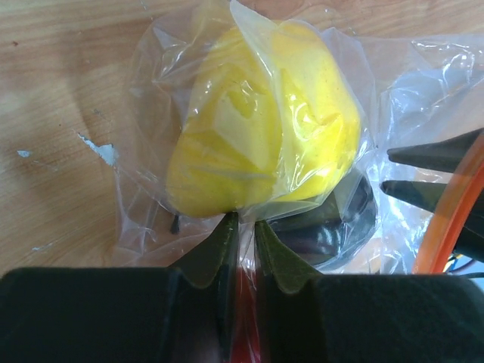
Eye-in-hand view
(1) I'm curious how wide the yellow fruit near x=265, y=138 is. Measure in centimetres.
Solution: 7.1 cm or so.
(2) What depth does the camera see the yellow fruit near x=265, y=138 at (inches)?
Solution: Looks like 4.2 in.
